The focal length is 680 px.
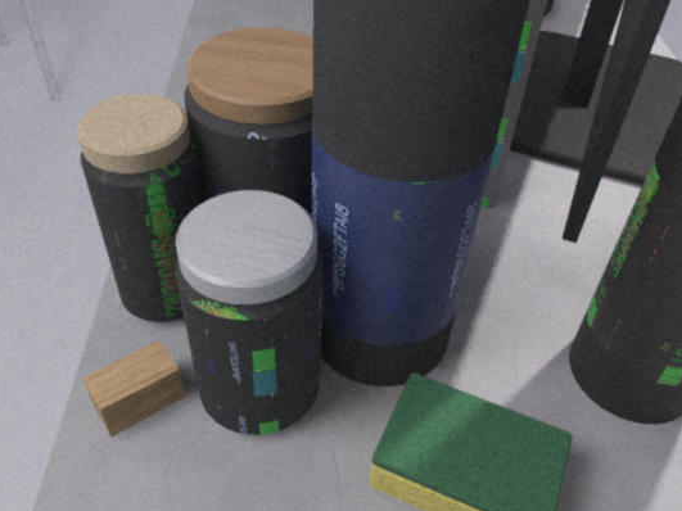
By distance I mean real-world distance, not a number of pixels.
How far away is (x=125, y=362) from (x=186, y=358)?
0.04 meters

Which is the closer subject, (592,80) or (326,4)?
(326,4)

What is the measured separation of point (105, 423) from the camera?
0.36 meters

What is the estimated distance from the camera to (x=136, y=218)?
0.36 metres

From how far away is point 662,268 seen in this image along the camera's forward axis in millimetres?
317

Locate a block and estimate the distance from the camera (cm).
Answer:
(135,388), 36.2 cm

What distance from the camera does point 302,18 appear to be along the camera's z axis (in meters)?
0.73

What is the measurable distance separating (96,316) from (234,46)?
0.19 metres

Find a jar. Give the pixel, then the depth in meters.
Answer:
(141, 194), 0.349 meters

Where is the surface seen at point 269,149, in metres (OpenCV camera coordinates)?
(-0.038, -0.056, 0.356)

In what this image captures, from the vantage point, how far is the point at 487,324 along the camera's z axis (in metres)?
0.44

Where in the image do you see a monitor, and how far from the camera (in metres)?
(572, 105), 0.606 metres

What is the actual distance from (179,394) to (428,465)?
5.78 inches

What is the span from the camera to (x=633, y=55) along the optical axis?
11.10 inches

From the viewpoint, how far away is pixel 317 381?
378 mm

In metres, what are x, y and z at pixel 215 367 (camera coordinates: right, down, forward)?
(-0.061, 0.055, 0.331)

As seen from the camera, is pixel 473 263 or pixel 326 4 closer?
pixel 326 4

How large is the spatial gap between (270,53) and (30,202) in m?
1.38

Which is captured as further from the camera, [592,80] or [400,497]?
[592,80]

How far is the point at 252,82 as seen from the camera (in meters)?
0.35
